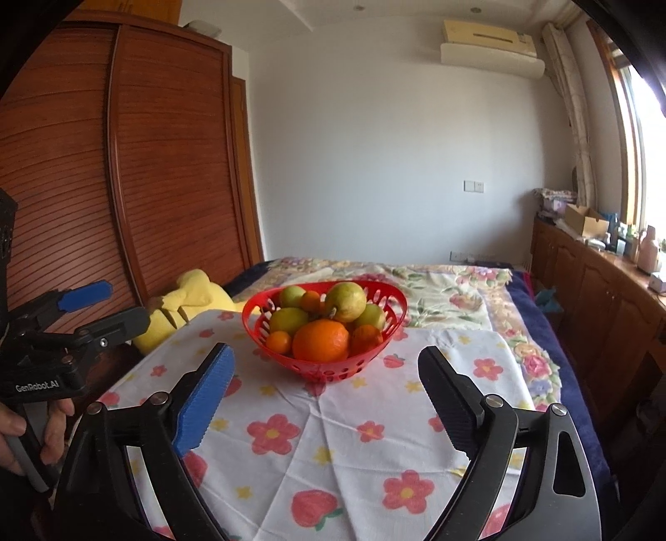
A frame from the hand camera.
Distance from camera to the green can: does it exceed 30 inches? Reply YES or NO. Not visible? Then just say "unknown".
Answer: unknown
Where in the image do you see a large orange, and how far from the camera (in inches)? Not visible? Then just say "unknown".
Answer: 320,341, 12.8 inches
